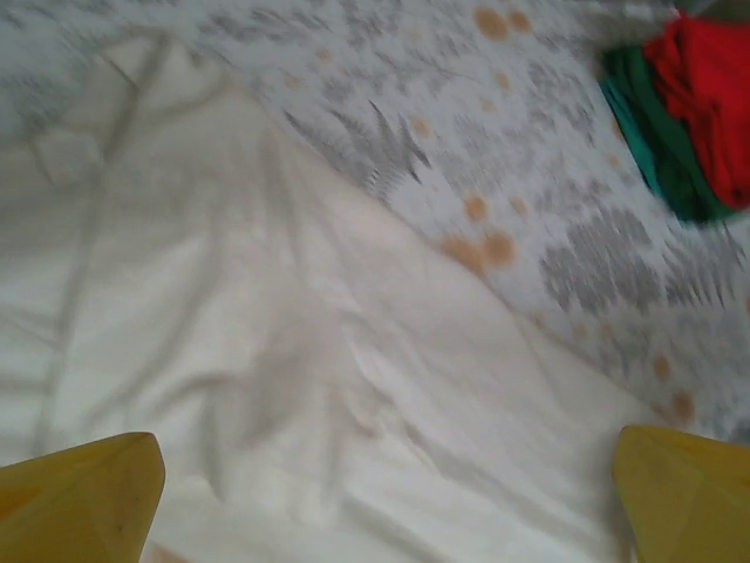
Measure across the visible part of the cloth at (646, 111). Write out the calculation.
Actual size: about 20.7 cm
Edges: (612, 49), (708, 221)
Size in pixels = sqrt((708 - 612)^2 + (221 - 49)^2) = 197 px
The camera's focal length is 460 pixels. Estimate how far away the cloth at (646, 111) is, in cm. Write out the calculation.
Distance = focal length * actual size / size in pixels = 460 * 20.7 / 197 = 48.3 cm
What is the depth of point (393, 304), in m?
0.321
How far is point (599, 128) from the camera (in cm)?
46.7
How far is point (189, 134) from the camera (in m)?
0.300
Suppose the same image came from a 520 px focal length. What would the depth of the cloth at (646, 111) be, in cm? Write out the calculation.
Distance = focal length * actual size / size in pixels = 520 * 20.7 / 197 = 54.6 cm
